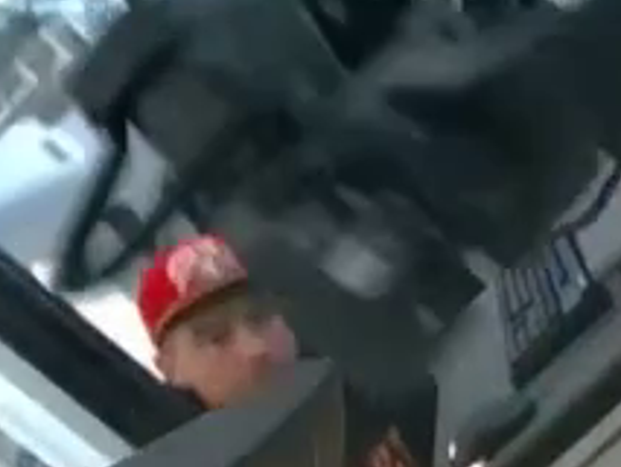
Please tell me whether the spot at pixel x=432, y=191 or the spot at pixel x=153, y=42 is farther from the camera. The spot at pixel x=153, y=42.
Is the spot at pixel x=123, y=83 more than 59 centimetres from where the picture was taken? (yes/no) No.
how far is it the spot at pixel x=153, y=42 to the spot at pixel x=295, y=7 About 6.2 centimetres.
